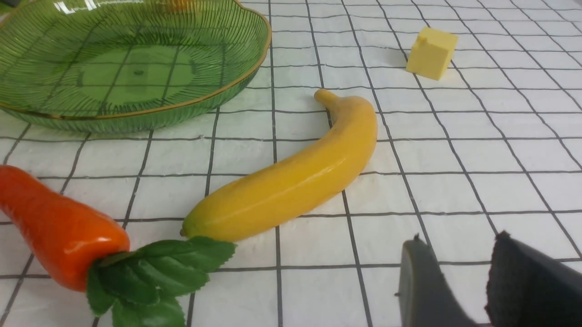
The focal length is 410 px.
Input: camera to the yellow foam cube seen at column 431, row 52 distance pls
(Unit: centimeters) Use a full sentence.
Output: The distance between the lens and the yellow foam cube seen at column 431, row 52 is 39.8 centimetres.
Input: Is the curved yellow toy banana seen at column 291, row 177 farther from the camera than the red-orange carrot seen at column 54, row 232? Return a boolean.
Output: true
Input: Work out how far point column 498, row 187 is from the camera's viewpoint. (Unit: centimeters) Use a full sentence.
Output: From the lens, point column 498, row 187 is about 30.7 centimetres away.
Input: The red-orange carrot seen at column 54, row 232 from the curved yellow toy banana seen at column 291, row 177, distance, in centimeters? Use a full sentence.
Output: In the real scene, the red-orange carrot seen at column 54, row 232 and the curved yellow toy banana seen at column 291, row 177 are separated by 13.0 centimetres, point to point.
Input: distance camera the white gridded worktop seen at column 477, row 150
(Unit: centimeters) Use a full sentence.
Output: The camera depth at the white gridded worktop seen at column 477, row 150 is 33.8 centimetres.
Input: How far from the yellow foam cube seen at column 431, row 52 is the white gridded worktop seen at column 477, row 150, in centimeters? Use a full sentence.
Output: The distance from the white gridded worktop seen at column 477, row 150 to the yellow foam cube seen at column 431, row 52 is 11.7 centimetres.
